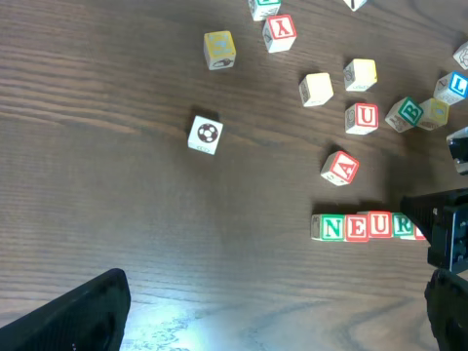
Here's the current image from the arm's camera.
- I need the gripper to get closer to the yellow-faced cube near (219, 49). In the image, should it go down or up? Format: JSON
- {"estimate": "up"}
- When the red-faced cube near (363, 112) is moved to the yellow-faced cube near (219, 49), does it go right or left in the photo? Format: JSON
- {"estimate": "left"}
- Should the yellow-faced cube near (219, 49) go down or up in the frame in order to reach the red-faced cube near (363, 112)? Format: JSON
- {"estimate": "down"}
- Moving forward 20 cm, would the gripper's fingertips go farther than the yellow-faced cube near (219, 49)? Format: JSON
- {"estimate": false}
